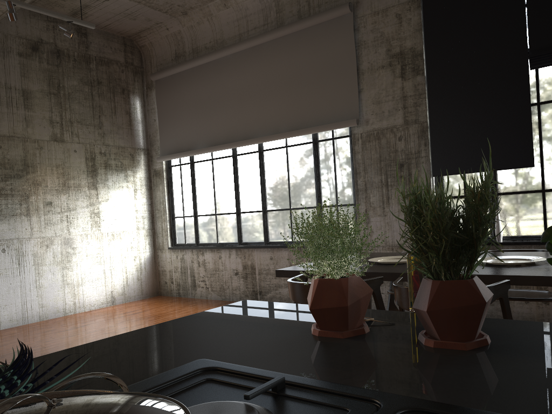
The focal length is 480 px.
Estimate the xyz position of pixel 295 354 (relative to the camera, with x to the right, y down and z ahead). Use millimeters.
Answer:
(36, 239, 866)

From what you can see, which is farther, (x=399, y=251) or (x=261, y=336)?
(x=399, y=251)

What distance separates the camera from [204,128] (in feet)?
29.1

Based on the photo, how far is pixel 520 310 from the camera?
5.82 m

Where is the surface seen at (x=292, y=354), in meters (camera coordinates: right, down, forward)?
(0.03, 0.24, 0.87)

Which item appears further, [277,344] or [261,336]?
[261,336]

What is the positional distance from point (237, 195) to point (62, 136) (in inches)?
128

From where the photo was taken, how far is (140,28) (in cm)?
918

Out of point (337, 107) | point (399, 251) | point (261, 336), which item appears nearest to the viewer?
point (261, 336)

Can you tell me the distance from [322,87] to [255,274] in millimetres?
3307

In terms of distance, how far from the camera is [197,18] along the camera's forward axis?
867 centimetres

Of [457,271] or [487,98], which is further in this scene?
[487,98]

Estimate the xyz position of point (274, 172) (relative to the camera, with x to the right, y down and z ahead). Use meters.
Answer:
(-0.02, -0.85, 8.10)

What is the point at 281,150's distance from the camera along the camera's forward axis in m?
7.99

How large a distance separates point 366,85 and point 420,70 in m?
0.80

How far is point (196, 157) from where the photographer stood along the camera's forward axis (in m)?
9.22

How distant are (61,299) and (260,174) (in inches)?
160

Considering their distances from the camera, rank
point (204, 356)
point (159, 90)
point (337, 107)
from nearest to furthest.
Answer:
point (204, 356)
point (337, 107)
point (159, 90)

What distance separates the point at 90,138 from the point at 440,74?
616 cm

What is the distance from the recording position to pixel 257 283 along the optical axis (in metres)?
8.32

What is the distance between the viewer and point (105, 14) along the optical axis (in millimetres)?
8475

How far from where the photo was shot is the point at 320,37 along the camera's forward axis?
23.8 feet

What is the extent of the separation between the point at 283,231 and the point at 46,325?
4.06 metres
